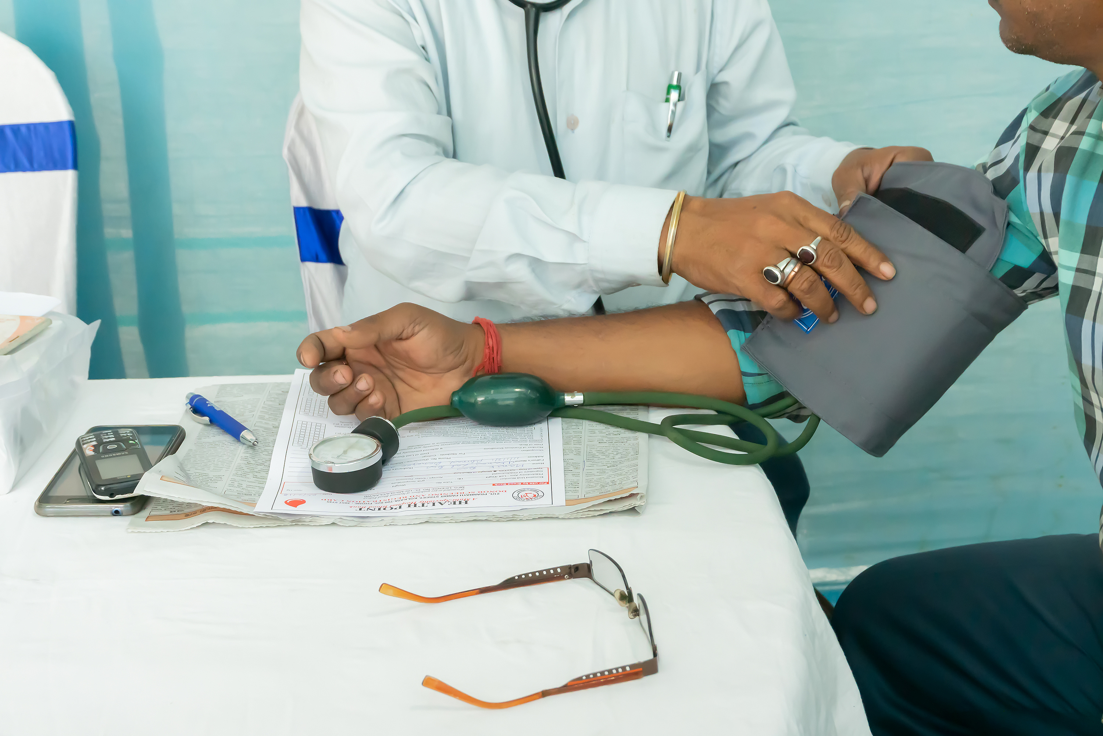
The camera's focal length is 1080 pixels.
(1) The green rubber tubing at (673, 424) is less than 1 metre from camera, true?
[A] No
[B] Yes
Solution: B
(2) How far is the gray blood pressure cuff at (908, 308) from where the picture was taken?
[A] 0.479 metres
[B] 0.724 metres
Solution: B
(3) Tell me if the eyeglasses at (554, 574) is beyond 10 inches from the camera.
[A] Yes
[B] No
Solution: A
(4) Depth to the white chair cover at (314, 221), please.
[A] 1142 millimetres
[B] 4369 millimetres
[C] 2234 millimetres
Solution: A
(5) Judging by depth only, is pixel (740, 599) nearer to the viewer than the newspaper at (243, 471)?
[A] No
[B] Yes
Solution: B
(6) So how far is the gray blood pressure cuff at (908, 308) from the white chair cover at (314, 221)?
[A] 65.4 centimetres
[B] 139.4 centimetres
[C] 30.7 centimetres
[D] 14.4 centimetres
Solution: A
